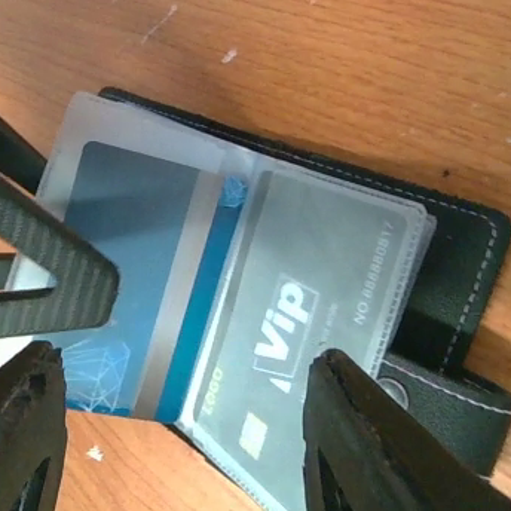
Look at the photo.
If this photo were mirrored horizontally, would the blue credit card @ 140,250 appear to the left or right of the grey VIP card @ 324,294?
Right
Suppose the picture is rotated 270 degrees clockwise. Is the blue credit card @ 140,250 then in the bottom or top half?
Bottom
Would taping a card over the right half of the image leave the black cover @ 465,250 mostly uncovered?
No
